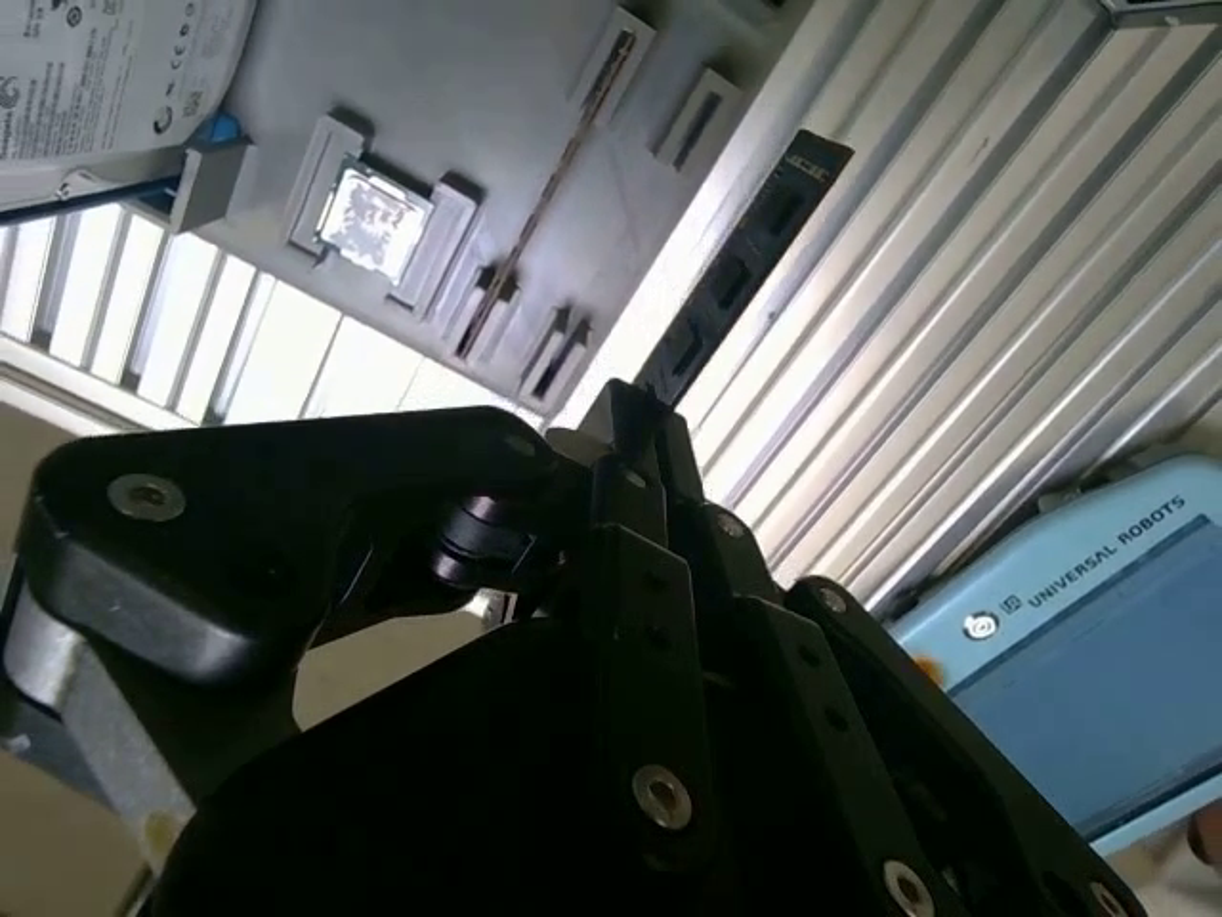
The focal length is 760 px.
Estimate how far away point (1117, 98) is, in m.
0.285
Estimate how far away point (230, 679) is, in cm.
6.7
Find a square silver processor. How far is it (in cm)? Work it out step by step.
Location: (375, 218)
Edge pixels: (331, 200), (416, 243)
Apparent span = √((416 − 331)² + (243 − 200)²) = 95 px
Real span ≈ 3.6 cm
Distance from the camera = focal length × real span / apparent span = 760 × 3.6 / 95 = 28.8 cm
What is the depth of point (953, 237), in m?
0.312
